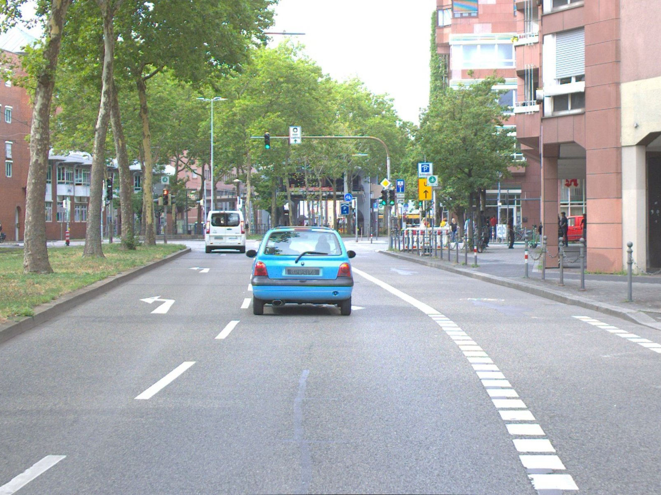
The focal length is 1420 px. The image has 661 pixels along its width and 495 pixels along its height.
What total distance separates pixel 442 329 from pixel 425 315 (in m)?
3.13

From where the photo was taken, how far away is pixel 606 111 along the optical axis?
35220 millimetres

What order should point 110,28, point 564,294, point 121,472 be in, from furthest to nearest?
1. point 110,28
2. point 564,294
3. point 121,472

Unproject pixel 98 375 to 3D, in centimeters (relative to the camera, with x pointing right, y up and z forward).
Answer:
(-223, -123, 1365)

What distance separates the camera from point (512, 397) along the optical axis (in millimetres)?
12185

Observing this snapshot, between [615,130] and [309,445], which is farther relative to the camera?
[615,130]

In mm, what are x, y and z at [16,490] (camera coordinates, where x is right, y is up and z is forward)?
(-1746, -1346, 7912)

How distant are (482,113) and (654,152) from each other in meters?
36.0

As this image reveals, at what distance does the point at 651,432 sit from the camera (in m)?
10.3

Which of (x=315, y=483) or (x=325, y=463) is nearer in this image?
(x=315, y=483)

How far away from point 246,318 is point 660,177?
68.5 ft

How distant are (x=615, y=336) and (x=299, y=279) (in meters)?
4.96

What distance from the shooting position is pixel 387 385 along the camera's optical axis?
13.0 m

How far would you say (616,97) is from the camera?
114 ft

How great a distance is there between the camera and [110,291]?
27.3 meters

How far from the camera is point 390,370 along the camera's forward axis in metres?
14.4

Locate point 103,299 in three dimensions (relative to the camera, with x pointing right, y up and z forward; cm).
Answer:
(-407, -93, 2547)

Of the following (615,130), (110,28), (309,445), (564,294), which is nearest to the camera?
(309,445)

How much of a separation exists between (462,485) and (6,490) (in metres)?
2.61

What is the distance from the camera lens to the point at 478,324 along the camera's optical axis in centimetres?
2018

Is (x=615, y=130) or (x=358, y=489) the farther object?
(x=615, y=130)

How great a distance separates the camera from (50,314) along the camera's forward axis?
64.9 feet

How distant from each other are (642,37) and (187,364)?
72.4 ft
